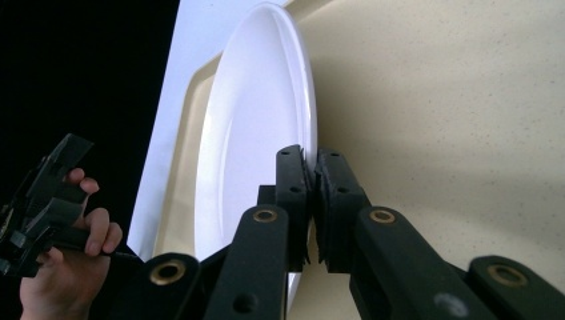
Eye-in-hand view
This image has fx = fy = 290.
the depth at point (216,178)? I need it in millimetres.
255mm

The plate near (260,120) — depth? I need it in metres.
0.205m

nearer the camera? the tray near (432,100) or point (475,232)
Point (475,232)

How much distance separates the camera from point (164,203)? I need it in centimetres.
34.8cm

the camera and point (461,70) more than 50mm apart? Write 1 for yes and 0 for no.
1

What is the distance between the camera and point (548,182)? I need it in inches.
3.3in

